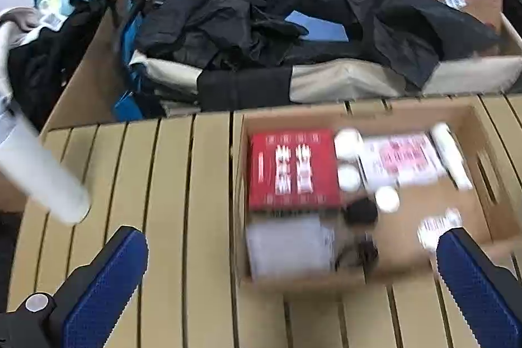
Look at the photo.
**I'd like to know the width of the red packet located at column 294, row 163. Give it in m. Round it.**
Approx. 0.11 m.

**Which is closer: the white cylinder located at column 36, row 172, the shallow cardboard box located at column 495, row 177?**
The white cylinder.

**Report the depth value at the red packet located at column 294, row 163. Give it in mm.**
Approx. 415 mm.

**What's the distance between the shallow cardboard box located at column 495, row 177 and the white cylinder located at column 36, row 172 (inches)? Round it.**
Approx. 22 in.

